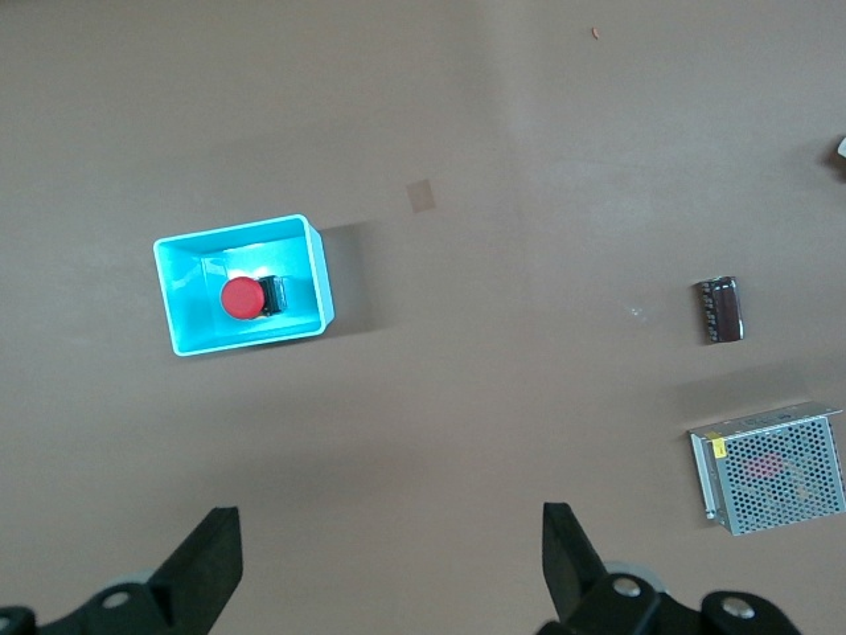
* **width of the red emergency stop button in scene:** 1.6 in
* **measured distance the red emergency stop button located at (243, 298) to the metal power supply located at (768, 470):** 20.3 in
